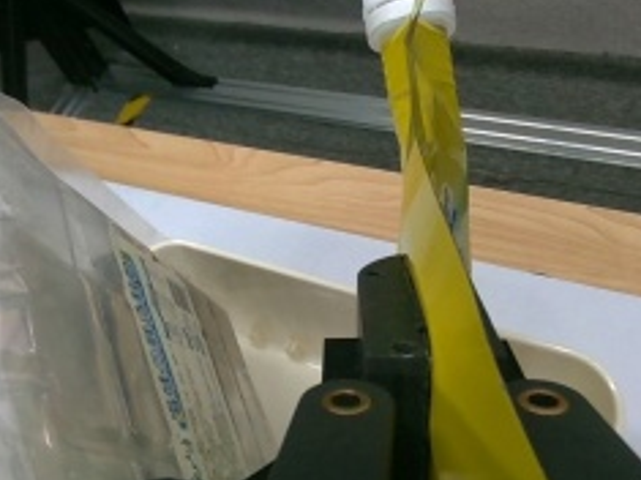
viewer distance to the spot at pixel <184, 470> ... 171 mm.
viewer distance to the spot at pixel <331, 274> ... 381 mm.
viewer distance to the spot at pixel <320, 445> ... 63 mm.
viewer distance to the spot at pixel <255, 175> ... 469 mm.
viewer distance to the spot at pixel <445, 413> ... 74 mm.
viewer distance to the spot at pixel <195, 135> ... 1411 mm.
